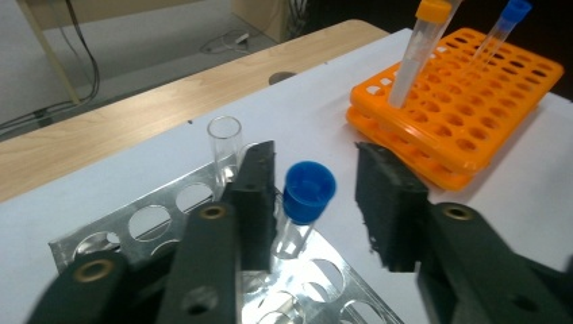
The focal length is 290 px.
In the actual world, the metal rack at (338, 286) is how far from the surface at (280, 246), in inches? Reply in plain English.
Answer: Straight-line distance, the metal rack at (338, 286) to the surface at (280, 246): 1.2 inches.
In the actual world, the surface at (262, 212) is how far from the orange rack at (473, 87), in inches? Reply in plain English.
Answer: Straight-line distance, the surface at (262, 212) to the orange rack at (473, 87): 11.7 inches.
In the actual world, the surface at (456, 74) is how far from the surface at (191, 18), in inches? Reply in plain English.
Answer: Straight-line distance, the surface at (456, 74) to the surface at (191, 18): 82.8 inches.
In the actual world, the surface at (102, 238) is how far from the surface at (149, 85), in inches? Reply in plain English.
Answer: Straight-line distance, the surface at (102, 238) to the surface at (149, 85): 59.5 inches.
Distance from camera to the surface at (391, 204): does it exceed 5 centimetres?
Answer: yes
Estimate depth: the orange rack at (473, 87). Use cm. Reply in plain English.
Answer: In camera coordinates, the orange rack at (473, 87) has a depth of 28.7 centimetres.
